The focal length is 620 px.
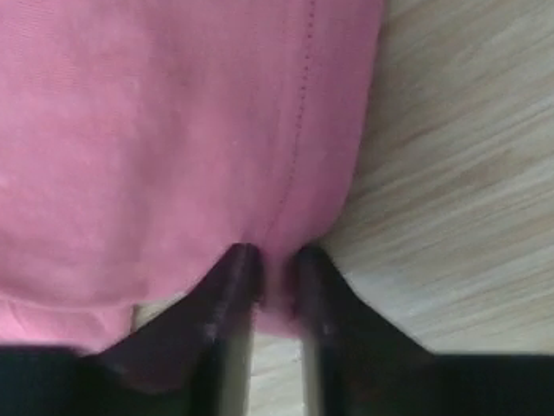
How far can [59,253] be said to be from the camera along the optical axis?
166 mm

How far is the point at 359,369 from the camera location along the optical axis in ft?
0.25

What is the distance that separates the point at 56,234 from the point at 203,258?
0.04m

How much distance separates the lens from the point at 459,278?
0.463ft

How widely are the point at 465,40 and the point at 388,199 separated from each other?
38 mm

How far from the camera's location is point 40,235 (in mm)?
167

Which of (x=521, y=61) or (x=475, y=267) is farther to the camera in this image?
(x=475, y=267)

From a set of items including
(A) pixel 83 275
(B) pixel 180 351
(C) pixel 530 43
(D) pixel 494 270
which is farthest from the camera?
(A) pixel 83 275

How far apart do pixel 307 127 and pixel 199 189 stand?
32 mm

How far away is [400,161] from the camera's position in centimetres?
13.3

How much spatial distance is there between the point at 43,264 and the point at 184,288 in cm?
4.1

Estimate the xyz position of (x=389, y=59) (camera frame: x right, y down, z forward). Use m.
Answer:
(0.023, -0.030, 0.124)

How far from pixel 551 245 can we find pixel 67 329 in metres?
0.13

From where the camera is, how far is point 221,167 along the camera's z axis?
141 millimetres

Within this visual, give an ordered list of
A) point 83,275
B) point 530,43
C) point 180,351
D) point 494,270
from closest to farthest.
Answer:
point 180,351, point 530,43, point 494,270, point 83,275

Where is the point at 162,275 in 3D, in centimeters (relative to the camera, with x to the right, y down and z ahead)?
(-2.9, 1.7, 16.1)

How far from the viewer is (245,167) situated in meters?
0.14

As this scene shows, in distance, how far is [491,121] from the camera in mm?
123

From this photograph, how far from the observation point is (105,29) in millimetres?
134

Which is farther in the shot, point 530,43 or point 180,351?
point 530,43

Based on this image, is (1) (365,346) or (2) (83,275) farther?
(2) (83,275)

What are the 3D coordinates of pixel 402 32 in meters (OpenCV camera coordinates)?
(0.025, -0.035, 0.121)
